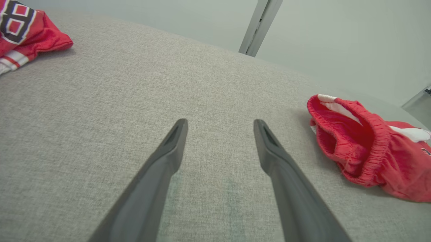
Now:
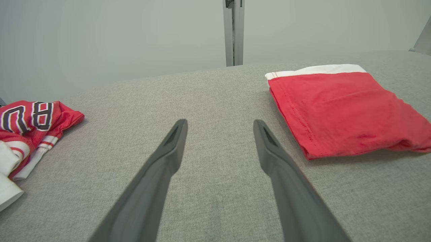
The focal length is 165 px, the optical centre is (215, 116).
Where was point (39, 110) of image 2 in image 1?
[14, 13]
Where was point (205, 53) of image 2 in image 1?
[223, 30]
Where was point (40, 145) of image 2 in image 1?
[1, 60]
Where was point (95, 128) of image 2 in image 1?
[83, 66]
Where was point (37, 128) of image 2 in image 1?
[3, 35]
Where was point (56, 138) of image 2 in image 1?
[26, 59]
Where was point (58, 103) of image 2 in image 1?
[43, 14]
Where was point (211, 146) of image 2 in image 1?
[226, 141]
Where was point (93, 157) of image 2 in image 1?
[72, 103]
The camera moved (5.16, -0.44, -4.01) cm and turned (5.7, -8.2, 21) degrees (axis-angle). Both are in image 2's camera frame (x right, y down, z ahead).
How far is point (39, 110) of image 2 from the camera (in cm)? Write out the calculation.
In image 1: (14, 13)
Lens distortion: too large to triangulate
Depth by eye ≈ 22.1 cm
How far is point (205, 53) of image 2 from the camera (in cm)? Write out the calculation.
In image 1: (223, 30)
Lens distortion: small
Corrected for the turn = (223, 30) rotated by (-5.7, 8.2, -21) degrees = (218, 48)
Shift in x = 218 - 205 = 13 px
Pixels from centre = 218 - 215 = 3 px
Depth = (focal length × move right - pixels from centre × move ahead) / shift = (165 × 5.16 - 3 × (-4.01)) / 13 = (851.4 - (-12.03)) / 13 = 863.43 / 13 = 66.4 cm
